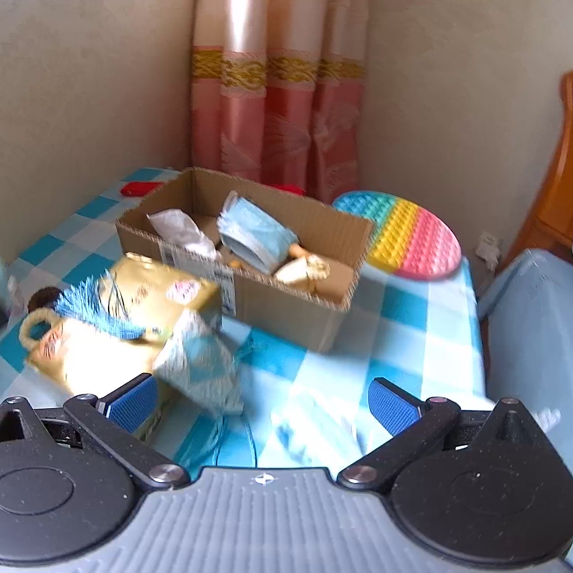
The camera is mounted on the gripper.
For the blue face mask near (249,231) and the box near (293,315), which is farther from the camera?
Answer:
The blue face mask is further away.
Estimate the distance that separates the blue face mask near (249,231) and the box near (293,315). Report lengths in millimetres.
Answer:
Somewhere around 123 mm.
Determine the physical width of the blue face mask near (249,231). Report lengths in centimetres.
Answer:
I'd put it at 5.7 cm.
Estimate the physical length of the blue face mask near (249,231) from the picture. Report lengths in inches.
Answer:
It's 3.4 in long.
